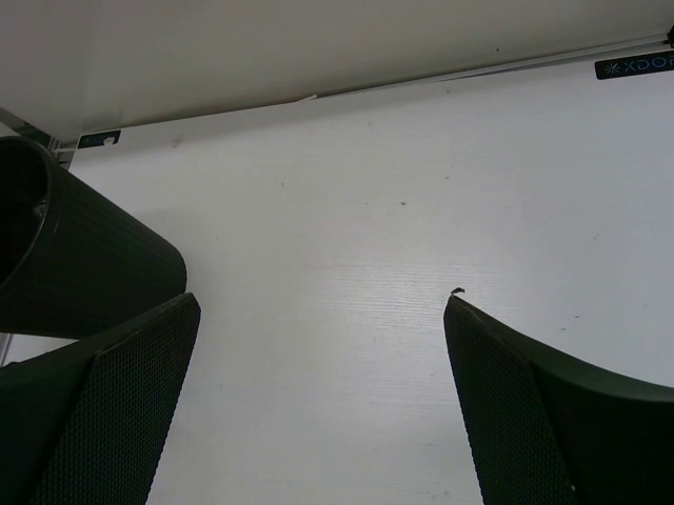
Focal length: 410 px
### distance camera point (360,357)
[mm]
That's 550 millimetres.

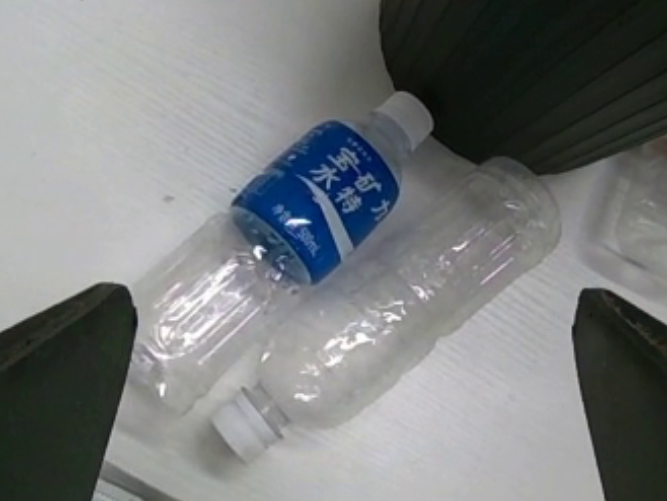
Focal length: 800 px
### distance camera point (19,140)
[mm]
That's 434 millimetres.

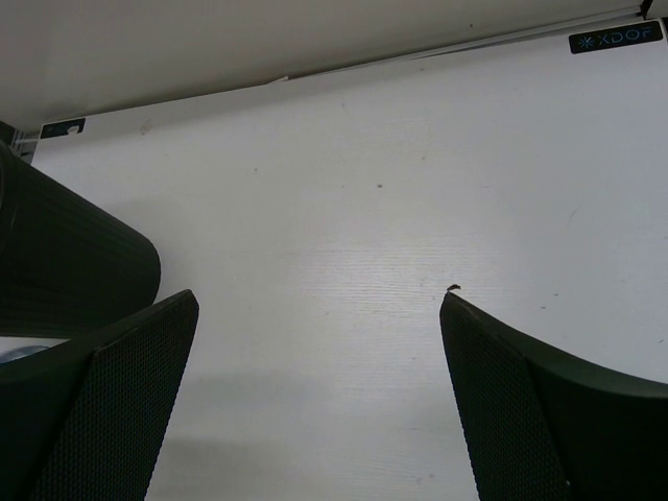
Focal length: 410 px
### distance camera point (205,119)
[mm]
That's 724 millimetres.

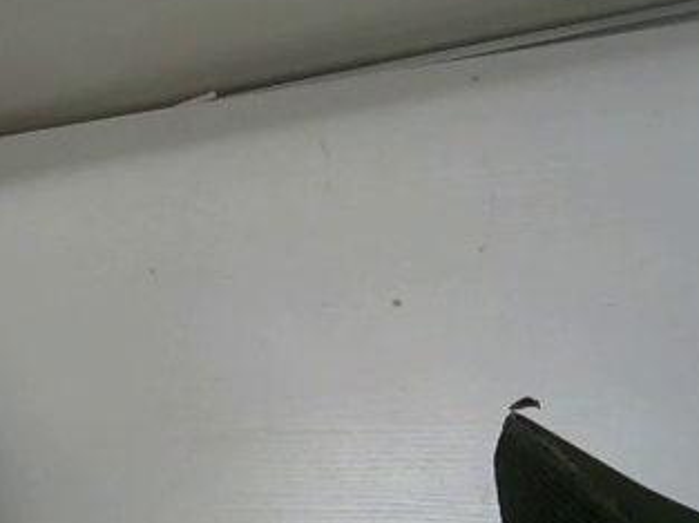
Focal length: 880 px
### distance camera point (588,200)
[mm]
That's 658 millimetres.

